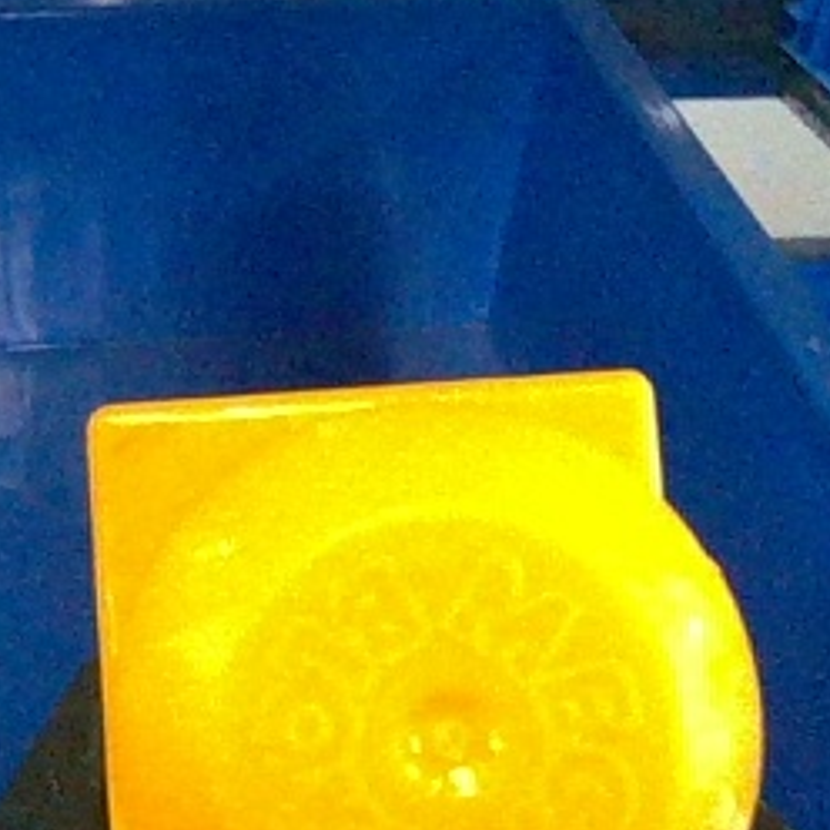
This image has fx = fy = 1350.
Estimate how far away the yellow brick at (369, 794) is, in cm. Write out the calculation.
Physical span: about 3.2 cm
Endpoints: (107, 810), (761, 771)
Span in the image = sqrt((761 - 107)^2 + (810 - 771)^2) = 655 px
Distance = focal length * physical span / span in the image = 1350 * 3.2 / 655 = 6.6 cm
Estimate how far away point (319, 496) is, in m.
0.068
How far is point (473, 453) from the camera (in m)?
0.069
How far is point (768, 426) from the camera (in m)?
0.377
